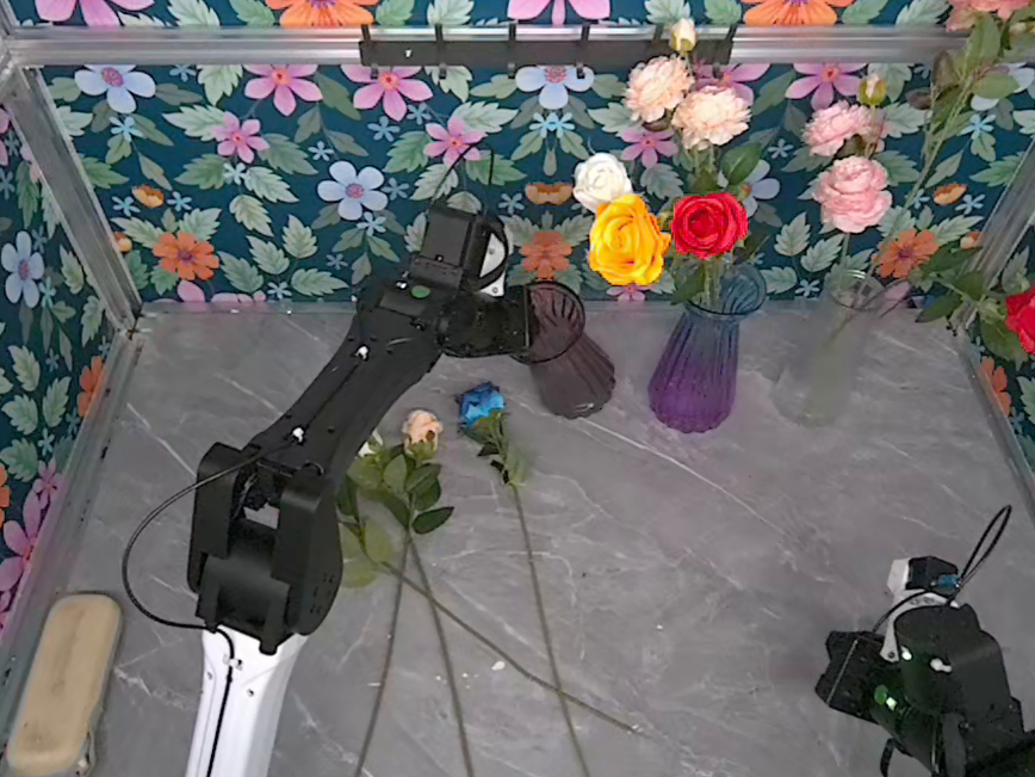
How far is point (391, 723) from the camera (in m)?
0.87
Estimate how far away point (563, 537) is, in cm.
99.8
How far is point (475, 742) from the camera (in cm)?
85.7
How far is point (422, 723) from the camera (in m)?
0.87
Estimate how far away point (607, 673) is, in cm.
90.0
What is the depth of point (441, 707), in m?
0.88
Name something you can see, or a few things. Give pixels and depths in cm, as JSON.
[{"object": "large red rose stem", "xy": [710, 226], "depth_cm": 69.4}, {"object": "white rosebud flower stem", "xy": [599, 177], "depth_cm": 74.5}, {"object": "pink carnation flower stem", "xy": [853, 184], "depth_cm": 87.4}, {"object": "clear ribbed glass vase", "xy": [836, 357], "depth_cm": 102.7}, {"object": "red rose flower stem", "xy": [1022, 325], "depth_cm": 71.6}, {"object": "purple glass vase", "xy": [695, 378], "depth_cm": 102.0}]
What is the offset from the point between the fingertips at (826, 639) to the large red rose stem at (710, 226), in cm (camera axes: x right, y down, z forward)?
-14.1, -36.5, -12.9
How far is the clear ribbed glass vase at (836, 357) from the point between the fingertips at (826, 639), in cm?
35.1
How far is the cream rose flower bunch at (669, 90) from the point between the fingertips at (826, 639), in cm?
55.7
